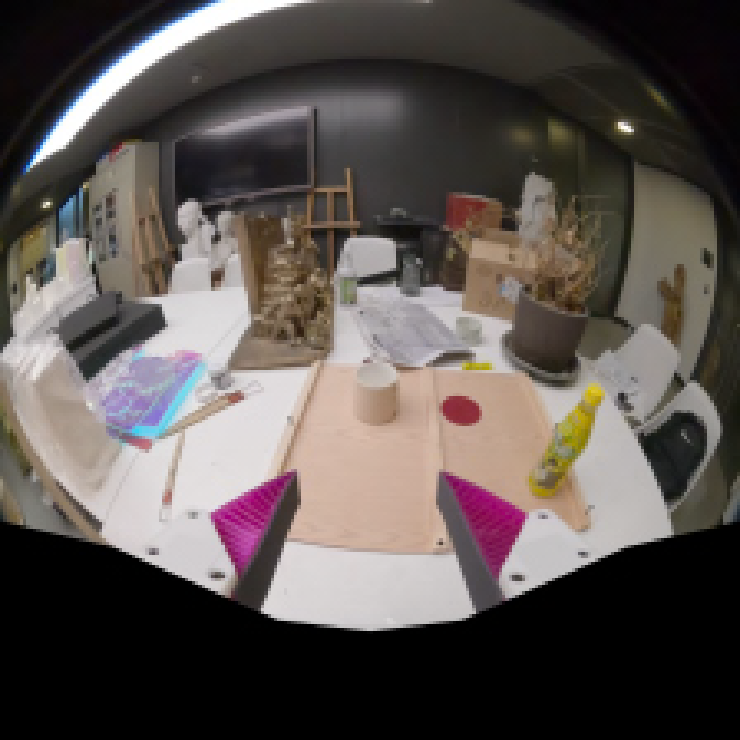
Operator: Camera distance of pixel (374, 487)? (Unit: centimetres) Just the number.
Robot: 45.5
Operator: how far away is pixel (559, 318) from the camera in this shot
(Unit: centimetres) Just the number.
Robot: 59.8
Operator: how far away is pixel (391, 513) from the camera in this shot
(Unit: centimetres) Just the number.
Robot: 41.4
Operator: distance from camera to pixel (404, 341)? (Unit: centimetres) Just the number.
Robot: 83.9
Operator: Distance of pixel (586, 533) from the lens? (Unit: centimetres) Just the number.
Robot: 32.9
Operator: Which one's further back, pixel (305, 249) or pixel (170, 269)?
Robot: pixel (170, 269)
